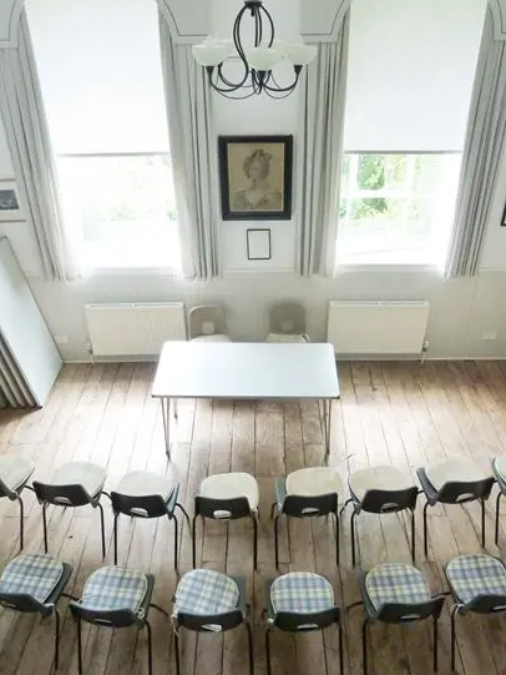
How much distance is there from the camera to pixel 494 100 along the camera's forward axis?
16.5 feet

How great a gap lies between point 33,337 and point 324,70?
3.80m

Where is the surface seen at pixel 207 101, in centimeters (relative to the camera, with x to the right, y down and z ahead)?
(-40, -206, 505)

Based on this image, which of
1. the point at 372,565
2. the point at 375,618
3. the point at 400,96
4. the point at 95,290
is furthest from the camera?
the point at 95,290

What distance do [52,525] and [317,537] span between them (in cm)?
213

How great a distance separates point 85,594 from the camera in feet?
12.1

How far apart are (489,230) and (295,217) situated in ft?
6.33

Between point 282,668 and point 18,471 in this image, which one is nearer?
point 282,668

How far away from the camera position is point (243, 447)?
5.38m

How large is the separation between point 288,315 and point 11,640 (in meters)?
3.78

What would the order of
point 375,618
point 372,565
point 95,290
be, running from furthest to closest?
point 95,290 → point 372,565 → point 375,618

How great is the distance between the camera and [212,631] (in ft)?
11.6

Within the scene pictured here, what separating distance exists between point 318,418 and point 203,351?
4.40 ft

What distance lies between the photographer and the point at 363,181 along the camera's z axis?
5.65 metres

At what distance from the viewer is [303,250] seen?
5806 mm

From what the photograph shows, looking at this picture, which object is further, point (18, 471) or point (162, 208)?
point (162, 208)

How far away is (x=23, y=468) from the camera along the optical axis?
4508 mm

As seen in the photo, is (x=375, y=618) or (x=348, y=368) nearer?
(x=375, y=618)

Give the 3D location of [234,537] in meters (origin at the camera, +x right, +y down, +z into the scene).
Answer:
(-0.14, 1.57, 4.54)

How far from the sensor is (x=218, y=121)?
17.1 feet

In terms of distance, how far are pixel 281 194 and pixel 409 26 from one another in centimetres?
174

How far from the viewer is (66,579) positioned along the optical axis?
3.82m

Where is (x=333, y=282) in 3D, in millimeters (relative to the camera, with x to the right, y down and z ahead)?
(844, -576, 6066)
